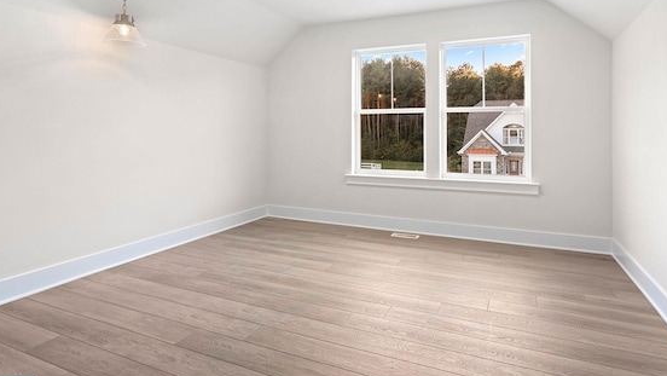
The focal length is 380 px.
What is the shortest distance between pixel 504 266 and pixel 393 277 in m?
1.03

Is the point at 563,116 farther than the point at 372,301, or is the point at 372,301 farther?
the point at 563,116

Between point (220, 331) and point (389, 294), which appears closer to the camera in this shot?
point (220, 331)

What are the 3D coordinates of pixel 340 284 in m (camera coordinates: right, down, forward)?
(0.06, 0.74, 2.97)

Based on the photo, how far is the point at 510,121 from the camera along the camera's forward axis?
13.2ft

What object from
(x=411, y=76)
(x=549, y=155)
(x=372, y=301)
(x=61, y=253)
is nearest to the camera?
(x=372, y=301)

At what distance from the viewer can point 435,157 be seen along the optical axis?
4368 millimetres

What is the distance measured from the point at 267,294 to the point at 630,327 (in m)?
2.30

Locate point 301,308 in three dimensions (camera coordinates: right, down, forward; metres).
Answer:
(-0.21, 0.80, 2.56)

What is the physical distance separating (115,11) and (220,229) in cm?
249

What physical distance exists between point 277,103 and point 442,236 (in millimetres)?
2806

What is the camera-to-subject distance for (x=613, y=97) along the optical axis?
11.3 ft

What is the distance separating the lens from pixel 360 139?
491cm

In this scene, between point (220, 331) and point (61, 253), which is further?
point (61, 253)

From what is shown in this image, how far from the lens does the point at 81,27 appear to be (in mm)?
3145

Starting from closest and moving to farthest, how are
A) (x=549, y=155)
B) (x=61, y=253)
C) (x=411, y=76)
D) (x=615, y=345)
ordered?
(x=615, y=345) → (x=61, y=253) → (x=549, y=155) → (x=411, y=76)

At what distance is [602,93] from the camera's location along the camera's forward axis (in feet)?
11.6

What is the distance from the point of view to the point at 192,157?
4.31 meters

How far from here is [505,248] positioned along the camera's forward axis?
12.6ft

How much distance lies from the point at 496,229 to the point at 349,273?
6.08 ft

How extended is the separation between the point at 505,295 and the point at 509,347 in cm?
73

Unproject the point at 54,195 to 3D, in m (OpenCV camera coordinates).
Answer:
(-2.15, 0.05, 3.08)

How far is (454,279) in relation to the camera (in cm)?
301
